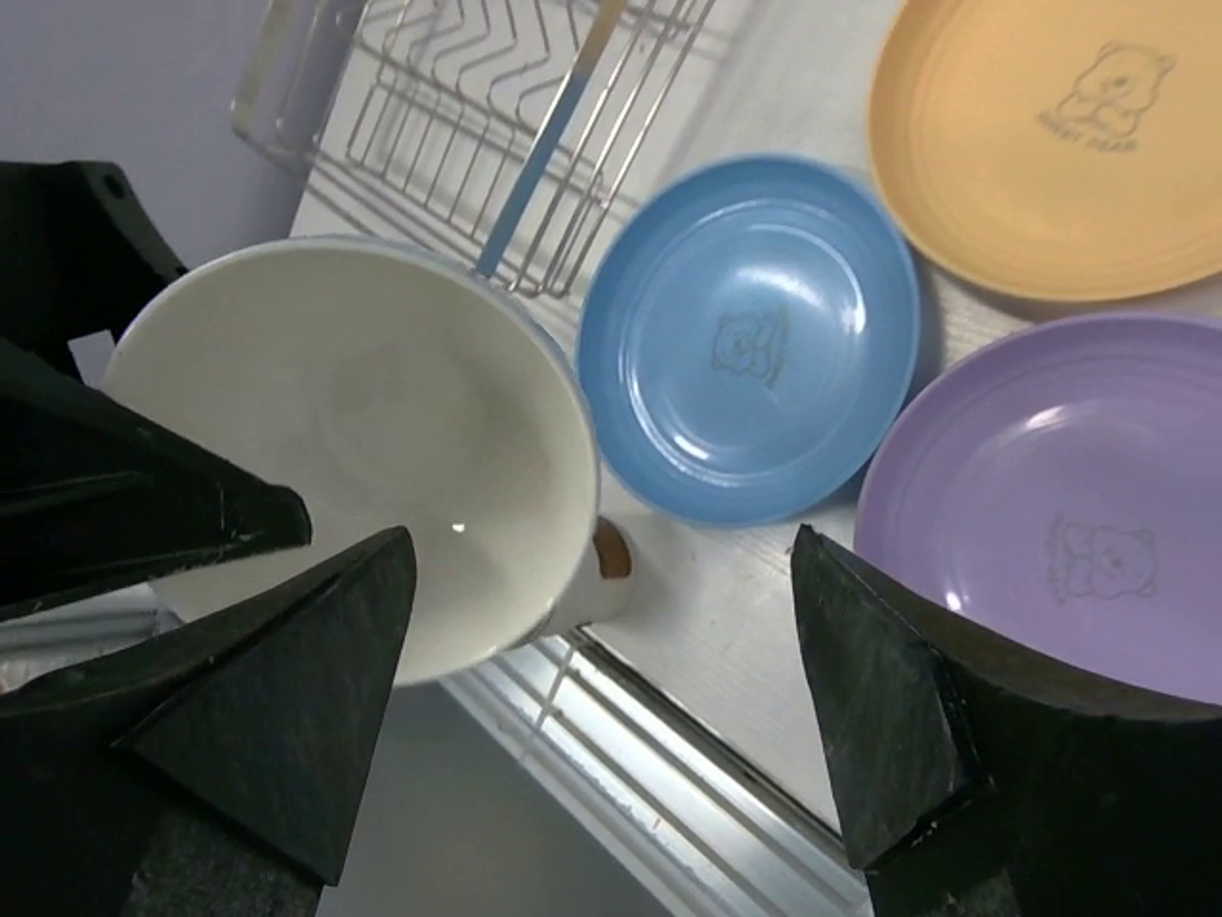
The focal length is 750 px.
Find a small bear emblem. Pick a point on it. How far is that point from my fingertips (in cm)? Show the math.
Where the fingertips would meet: at (599, 548), depth ≈ 14.9 cm
Small bear emblem: at (1119, 85), depth ≈ 32.6 cm
Forward = object depth - fingertip depth = 32.6 - 14.9 = 17.7 cm
Right of the fingertips ≈ 22.3 cm
Down from the fingertips ≈ -18.1 cm
Straight-line distance = sqrt(forward^2 + right^2 + down^2) = sqrt(17.7^2 + 22.3^2 + (-18.1)^2) = 33.7 cm
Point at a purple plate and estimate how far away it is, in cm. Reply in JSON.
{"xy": [993, 497], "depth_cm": 34.1}
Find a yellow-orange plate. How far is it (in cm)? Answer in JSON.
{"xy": [1032, 191], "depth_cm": 34.2}
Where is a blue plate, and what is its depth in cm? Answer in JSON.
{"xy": [821, 287], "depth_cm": 39.5}
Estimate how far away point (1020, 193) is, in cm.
34.5
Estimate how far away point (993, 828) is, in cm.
6.7
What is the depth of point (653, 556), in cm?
44.5
